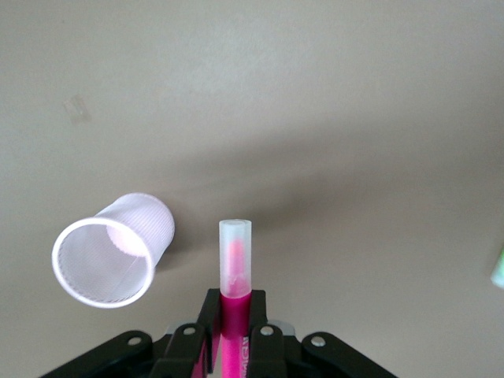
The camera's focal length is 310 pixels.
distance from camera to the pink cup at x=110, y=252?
35.5 centimeters
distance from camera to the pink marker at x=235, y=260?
14.2 centimeters
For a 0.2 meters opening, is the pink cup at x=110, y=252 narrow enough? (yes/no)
Yes
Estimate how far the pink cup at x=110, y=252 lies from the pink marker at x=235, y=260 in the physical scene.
26.9 centimeters
